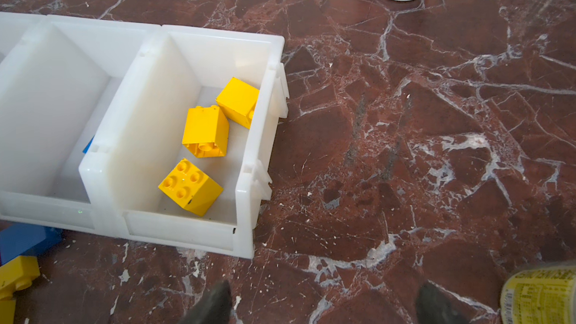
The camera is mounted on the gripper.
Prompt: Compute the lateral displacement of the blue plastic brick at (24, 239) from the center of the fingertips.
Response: 10.6in to the left

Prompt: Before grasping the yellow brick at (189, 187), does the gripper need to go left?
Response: Yes

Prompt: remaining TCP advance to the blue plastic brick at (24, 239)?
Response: 4.5in

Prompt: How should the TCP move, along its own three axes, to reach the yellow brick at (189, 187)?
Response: 4.3in to the left; 1.6in down; 4.9in forward

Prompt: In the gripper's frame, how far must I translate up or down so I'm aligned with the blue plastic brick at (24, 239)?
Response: 3.4in down

